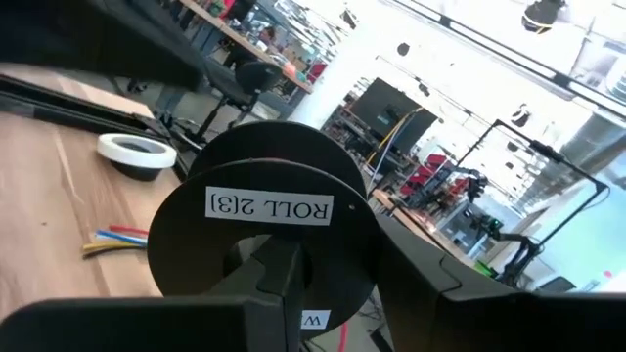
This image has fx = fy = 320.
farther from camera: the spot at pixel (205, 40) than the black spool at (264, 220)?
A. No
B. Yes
B.
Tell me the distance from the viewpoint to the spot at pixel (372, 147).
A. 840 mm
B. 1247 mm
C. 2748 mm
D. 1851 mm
C.
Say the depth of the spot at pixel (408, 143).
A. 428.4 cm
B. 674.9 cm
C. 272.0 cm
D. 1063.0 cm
C.
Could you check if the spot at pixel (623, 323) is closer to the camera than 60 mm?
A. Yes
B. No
A.
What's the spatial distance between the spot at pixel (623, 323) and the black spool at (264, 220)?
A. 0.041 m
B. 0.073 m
B.
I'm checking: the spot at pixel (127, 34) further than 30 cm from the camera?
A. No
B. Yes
A.
